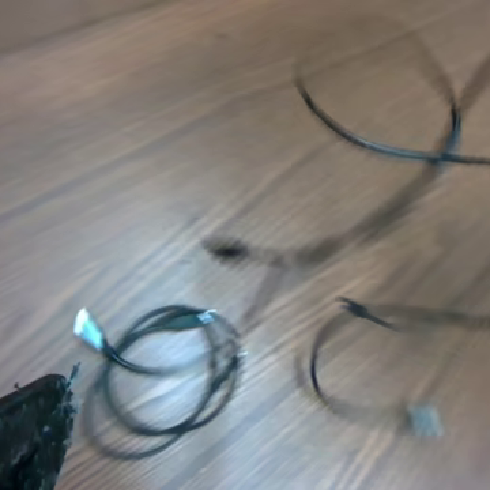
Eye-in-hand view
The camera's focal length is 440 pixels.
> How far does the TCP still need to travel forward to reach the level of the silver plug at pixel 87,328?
250mm
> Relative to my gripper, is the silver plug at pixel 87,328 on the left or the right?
Left
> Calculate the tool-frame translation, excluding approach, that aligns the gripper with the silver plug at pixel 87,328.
183mm to the left, 168mm down
